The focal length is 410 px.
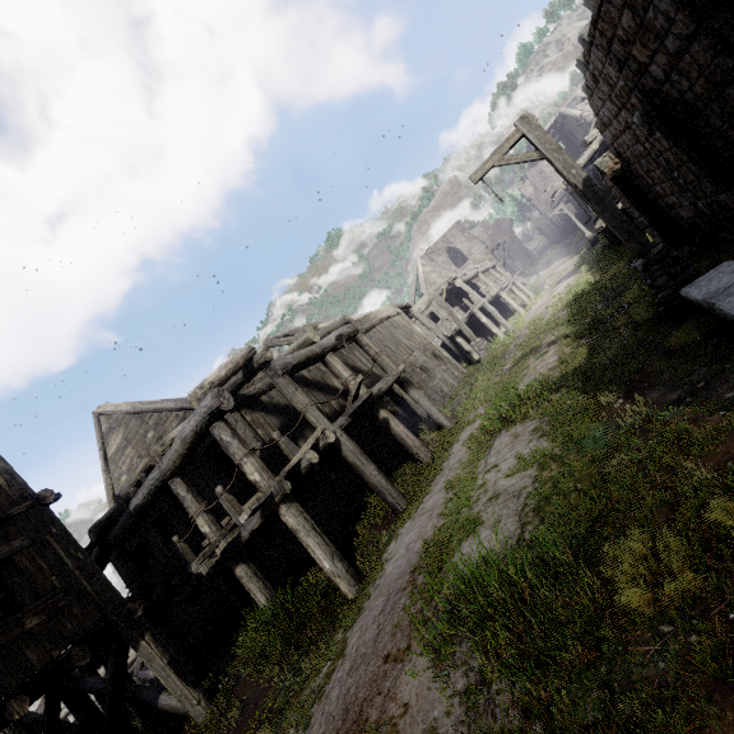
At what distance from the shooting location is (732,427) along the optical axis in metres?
4.23

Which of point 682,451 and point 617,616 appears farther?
point 682,451

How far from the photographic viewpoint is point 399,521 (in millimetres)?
8976

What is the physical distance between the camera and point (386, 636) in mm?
5302

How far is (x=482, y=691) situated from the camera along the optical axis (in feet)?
11.7

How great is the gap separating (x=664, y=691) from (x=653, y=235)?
48.6 ft

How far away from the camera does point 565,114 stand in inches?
1344

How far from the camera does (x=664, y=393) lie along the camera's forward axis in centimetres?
577

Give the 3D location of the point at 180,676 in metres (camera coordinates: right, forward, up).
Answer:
(-3.62, 7.95, -5.99)

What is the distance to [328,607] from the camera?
26.5ft

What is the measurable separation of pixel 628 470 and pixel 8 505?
10.5m

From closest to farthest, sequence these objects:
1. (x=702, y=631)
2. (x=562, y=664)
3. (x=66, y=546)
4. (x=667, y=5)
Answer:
(x=702, y=631), (x=562, y=664), (x=667, y=5), (x=66, y=546)

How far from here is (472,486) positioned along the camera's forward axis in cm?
752

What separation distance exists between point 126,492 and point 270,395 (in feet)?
15.2

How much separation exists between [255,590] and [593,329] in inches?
417

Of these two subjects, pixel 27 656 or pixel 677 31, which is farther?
pixel 27 656

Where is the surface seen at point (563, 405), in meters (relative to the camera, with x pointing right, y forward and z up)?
(3.36, 6.97, -0.66)

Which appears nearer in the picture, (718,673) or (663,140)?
(718,673)

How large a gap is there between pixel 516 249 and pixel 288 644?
229 feet

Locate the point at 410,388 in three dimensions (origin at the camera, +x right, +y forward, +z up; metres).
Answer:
(1.51, 13.91, -0.71)

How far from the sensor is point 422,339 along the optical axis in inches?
906

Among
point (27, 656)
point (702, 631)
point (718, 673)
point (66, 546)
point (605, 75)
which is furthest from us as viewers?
point (605, 75)

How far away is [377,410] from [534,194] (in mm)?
65478
